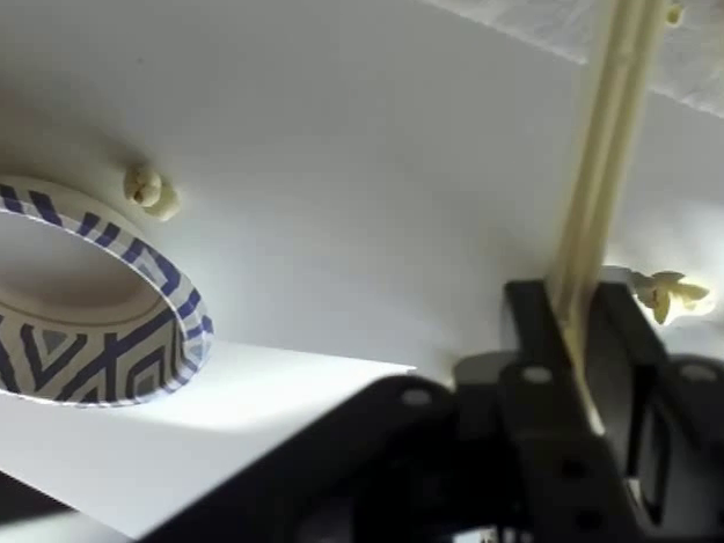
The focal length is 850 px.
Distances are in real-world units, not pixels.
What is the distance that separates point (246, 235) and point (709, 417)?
263 mm

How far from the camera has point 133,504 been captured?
1.934ft

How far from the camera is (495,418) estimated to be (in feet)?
0.405

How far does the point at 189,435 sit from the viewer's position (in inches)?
19.79

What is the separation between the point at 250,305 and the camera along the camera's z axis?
1.294 ft

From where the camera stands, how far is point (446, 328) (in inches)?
15.40

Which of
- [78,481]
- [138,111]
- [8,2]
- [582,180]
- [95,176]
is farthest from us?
[78,481]

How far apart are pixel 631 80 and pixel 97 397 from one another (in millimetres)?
334

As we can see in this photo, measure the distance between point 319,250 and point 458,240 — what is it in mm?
59

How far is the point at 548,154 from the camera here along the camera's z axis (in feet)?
0.985

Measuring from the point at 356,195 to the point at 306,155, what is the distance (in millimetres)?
26

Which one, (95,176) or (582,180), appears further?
(95,176)

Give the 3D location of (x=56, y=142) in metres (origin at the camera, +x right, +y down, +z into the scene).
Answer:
(-0.115, -0.049, 0.328)

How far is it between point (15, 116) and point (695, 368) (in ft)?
0.893

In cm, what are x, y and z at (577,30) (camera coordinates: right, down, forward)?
(6.7, -7.5, 26.0)

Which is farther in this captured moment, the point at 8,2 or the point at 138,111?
the point at 138,111

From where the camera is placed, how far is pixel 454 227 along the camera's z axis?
33.7 cm

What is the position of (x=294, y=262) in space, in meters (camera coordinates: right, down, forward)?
(-0.028, -0.004, 0.366)

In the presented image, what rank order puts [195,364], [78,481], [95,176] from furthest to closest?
[78,481]
[195,364]
[95,176]

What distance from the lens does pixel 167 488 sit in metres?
0.564

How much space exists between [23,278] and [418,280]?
0.182 metres

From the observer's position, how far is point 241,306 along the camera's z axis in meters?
0.397

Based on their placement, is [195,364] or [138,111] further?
[195,364]
